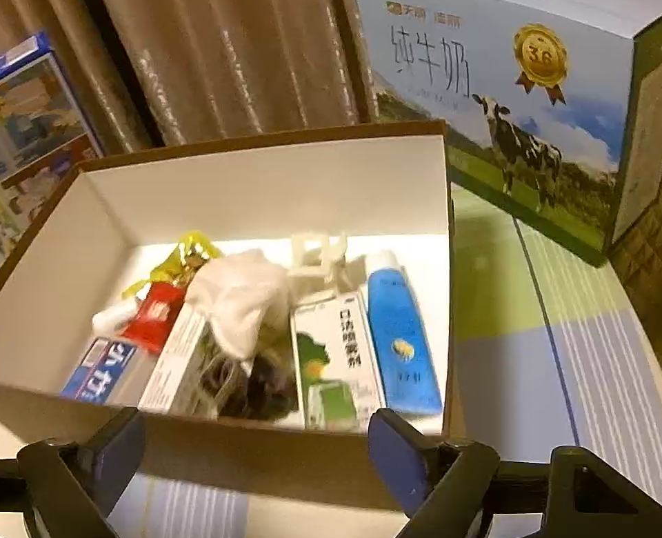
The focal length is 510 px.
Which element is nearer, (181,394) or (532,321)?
(181,394)

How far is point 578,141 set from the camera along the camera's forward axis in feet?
1.119

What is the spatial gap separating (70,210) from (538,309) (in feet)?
1.383

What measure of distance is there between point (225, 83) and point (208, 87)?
0.064m

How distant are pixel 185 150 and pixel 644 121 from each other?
0.368 m

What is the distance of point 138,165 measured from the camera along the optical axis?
0.441 metres

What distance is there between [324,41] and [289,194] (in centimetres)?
100.5

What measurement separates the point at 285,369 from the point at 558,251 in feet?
0.832

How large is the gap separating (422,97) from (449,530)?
17.66 inches

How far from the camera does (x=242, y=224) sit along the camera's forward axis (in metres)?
0.479

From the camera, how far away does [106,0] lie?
118.3 centimetres

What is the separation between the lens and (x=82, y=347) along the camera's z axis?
0.440m

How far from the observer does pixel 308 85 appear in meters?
1.449

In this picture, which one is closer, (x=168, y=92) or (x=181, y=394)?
(x=181, y=394)

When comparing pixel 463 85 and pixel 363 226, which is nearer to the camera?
pixel 463 85

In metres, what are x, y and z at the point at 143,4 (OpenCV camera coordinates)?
(-0.486, -0.732, 1.211)

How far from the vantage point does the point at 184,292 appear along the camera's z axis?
0.423 m

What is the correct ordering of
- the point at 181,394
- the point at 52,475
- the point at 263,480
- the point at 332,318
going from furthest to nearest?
the point at 332,318 → the point at 181,394 → the point at 263,480 → the point at 52,475

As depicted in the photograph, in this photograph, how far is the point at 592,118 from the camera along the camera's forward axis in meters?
0.317

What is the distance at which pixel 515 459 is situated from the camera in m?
0.308

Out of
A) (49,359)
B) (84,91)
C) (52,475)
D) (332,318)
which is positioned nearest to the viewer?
(52,475)

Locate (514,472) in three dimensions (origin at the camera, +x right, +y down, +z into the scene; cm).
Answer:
(3.5, 3.7, 8.7)

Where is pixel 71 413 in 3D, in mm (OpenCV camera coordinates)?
(-152, 86, 270)
